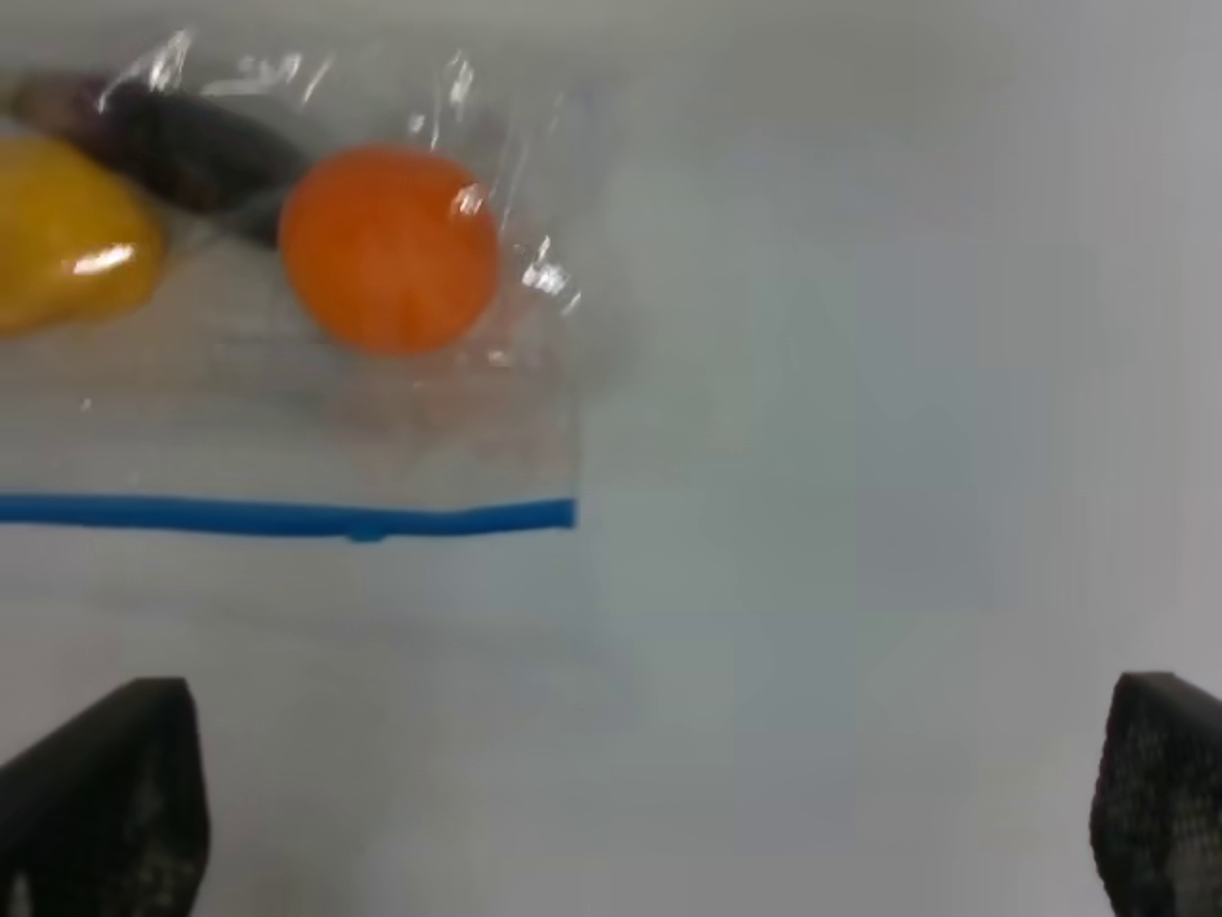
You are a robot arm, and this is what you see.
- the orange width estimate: 78 mm
